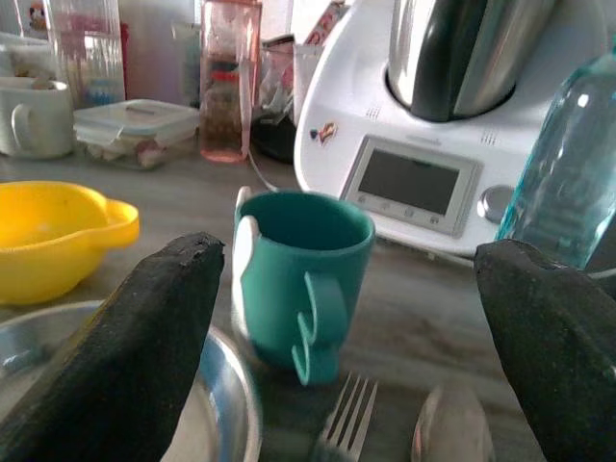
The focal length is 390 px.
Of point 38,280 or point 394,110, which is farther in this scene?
point 394,110

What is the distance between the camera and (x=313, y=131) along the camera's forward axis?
44.1 cm

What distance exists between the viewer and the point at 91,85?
1.815ft

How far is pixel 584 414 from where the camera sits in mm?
63

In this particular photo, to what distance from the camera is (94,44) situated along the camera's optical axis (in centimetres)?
53.2

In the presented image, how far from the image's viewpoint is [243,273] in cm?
20.7

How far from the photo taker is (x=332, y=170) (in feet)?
1.375

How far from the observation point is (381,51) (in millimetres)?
472

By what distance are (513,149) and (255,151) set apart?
365mm

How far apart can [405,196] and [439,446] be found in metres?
0.244

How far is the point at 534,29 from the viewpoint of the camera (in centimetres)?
38.2

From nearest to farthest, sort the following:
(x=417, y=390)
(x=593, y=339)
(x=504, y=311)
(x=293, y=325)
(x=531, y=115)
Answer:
(x=593, y=339), (x=504, y=311), (x=293, y=325), (x=417, y=390), (x=531, y=115)

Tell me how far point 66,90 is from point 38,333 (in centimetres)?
38.5

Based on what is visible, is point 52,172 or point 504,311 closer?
point 504,311

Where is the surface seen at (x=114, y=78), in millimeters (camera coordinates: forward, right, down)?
(562, -275, -211)

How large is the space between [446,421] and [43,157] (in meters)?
0.518

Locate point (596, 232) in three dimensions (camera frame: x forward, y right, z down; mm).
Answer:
(281, 212, 6)

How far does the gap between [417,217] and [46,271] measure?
30.4 centimetres

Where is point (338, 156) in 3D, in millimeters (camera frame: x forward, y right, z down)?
(423, 36, -74)

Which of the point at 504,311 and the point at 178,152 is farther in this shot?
the point at 178,152

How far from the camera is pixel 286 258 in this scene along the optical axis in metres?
0.187

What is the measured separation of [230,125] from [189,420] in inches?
17.78

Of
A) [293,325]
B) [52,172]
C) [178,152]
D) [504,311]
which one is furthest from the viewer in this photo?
[178,152]
